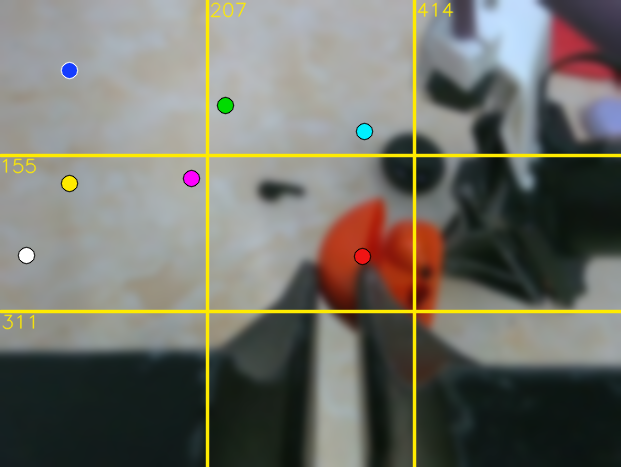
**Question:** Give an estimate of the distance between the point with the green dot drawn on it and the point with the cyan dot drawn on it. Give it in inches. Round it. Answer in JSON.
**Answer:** {"value_in": 4}

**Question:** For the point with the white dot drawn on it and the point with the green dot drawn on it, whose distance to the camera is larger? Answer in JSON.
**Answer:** {"value": "point with the green dot drawn on it"}

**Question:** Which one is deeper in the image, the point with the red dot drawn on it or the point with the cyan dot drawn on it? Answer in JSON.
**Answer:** {"value": "point with the cyan dot drawn on it"}

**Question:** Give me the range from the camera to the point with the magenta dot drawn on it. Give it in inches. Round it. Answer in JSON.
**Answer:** {"value_in": 12}

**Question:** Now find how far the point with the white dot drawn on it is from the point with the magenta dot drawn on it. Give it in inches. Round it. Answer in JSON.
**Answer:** {"value_in": 4}

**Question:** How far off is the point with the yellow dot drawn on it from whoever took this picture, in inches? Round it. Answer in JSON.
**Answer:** {"value_in": 12}

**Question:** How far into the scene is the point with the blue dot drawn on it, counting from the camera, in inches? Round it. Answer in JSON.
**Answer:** {"value_in": 13}

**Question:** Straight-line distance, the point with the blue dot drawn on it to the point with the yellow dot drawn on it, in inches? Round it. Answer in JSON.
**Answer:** {"value_in": 4}

